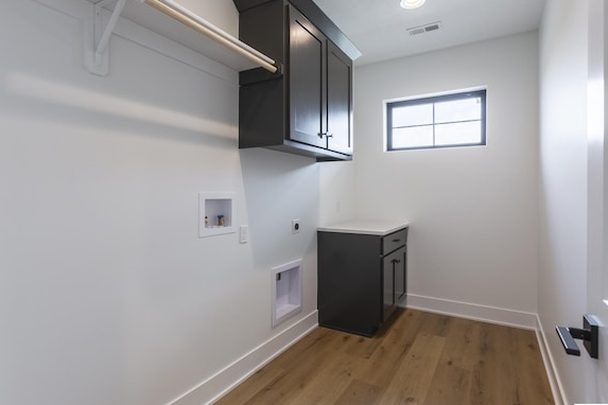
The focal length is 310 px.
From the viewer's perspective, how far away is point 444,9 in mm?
2394

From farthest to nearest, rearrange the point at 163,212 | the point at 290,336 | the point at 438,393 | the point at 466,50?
the point at 466,50, the point at 290,336, the point at 438,393, the point at 163,212

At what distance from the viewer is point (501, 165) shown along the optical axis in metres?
2.85

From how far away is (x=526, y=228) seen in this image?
9.05ft

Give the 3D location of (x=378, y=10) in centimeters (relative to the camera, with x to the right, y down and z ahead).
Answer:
(60, -154, 243)

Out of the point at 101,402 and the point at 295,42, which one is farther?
the point at 295,42

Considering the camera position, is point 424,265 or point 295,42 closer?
point 295,42

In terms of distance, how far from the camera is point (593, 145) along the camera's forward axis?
0.69 metres

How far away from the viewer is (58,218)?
4.04 feet

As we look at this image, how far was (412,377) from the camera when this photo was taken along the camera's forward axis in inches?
81.2

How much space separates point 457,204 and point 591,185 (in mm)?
2513

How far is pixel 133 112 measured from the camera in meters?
1.46

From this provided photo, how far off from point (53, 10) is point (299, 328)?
2.48m

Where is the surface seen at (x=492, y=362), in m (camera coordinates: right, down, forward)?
(1.38, 1.17, 2.22)

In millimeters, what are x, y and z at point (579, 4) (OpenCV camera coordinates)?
(1212, -869, 1297)

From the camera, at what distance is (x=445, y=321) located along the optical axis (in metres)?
2.95

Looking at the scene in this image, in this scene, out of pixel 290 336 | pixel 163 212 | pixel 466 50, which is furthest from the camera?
pixel 466 50

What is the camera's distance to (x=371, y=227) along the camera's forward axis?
2864 mm

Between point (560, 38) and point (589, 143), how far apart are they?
4.66 ft

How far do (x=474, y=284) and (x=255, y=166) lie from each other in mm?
2433

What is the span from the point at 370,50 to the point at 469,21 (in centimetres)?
92

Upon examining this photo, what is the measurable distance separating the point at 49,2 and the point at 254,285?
1.76 m

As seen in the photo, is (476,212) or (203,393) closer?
(203,393)
